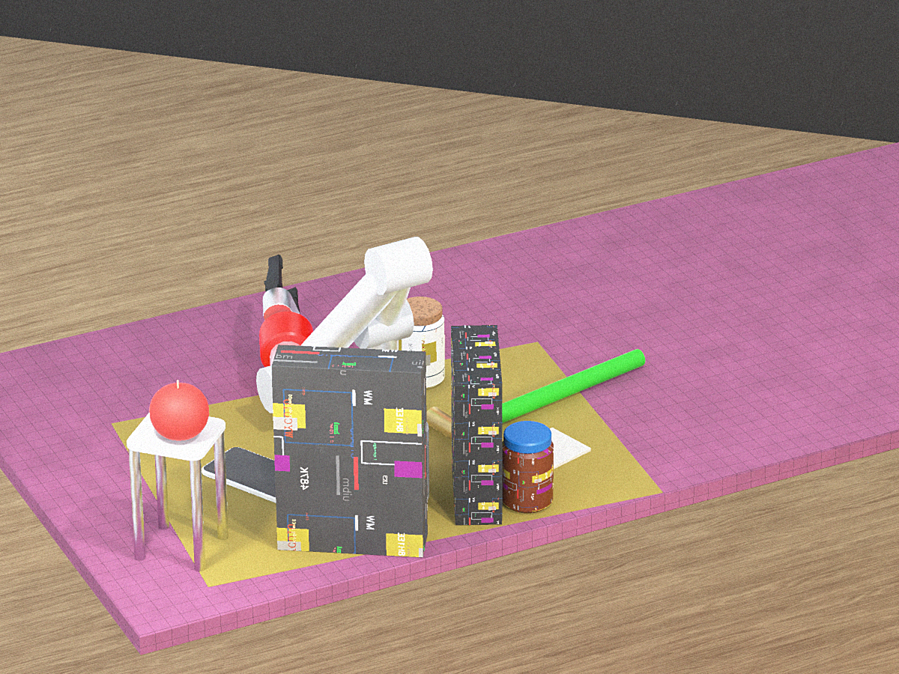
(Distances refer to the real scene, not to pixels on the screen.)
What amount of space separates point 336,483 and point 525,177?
9.939 ft

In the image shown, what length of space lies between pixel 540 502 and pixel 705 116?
10.452 ft

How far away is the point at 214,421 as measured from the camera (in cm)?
455.1

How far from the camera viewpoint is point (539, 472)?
4.647m

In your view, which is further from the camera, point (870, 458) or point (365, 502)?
point (870, 458)

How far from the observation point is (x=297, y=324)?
4911 mm

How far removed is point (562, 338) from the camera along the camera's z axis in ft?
16.716

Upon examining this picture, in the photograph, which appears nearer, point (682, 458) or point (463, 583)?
point (682, 458)

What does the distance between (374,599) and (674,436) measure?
4.468ft

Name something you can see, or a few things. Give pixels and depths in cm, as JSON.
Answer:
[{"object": "jar", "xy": [527, 466], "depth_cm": 463.9}]

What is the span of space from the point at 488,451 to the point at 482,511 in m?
0.091

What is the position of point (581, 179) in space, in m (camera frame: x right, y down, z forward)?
(0.277, -0.331, 7.505)

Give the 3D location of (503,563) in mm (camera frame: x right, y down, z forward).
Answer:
(94, 393, 6202)

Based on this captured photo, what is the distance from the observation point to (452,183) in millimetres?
7493

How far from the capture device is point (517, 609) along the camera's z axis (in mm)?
6076

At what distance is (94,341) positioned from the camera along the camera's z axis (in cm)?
509.2

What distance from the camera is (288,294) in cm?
495.8

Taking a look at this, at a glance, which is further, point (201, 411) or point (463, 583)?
point (463, 583)
